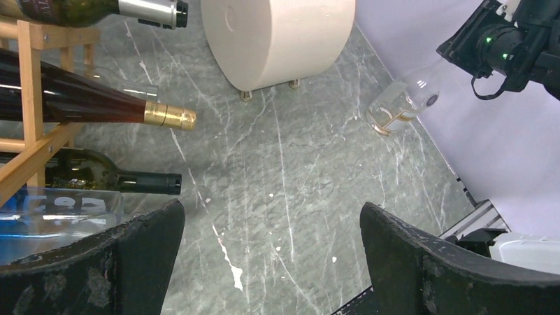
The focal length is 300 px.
> does the wine rack at pixel (38, 36) fall within 4 inches of gripper tips
Answer yes or no.
no
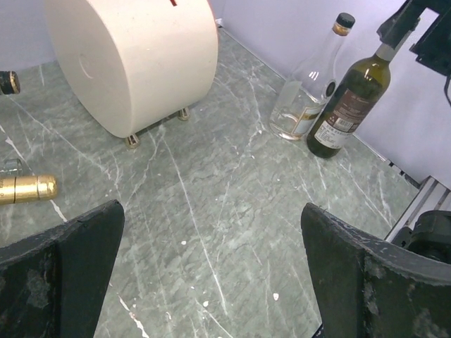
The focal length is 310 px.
> does the olive-green bottle at pixel (362, 87) fall within 10 inches of gripper tips
Answer yes or no.
no
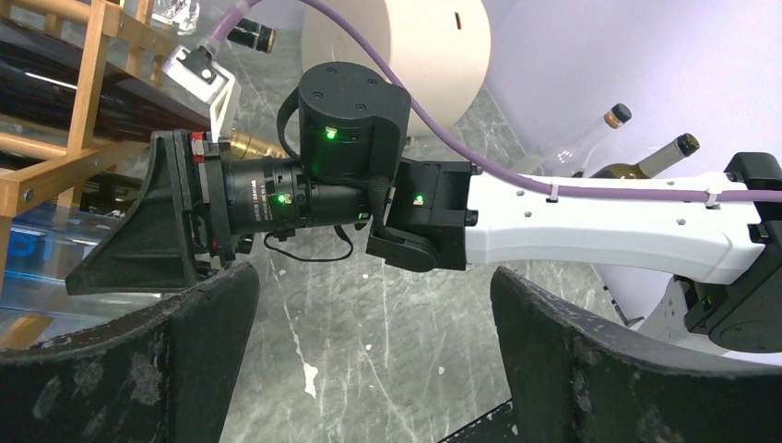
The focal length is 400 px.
> does the wine rack at pixel (53, 179) fall within 3.8 inches of gripper tips
Answer yes or no.
no
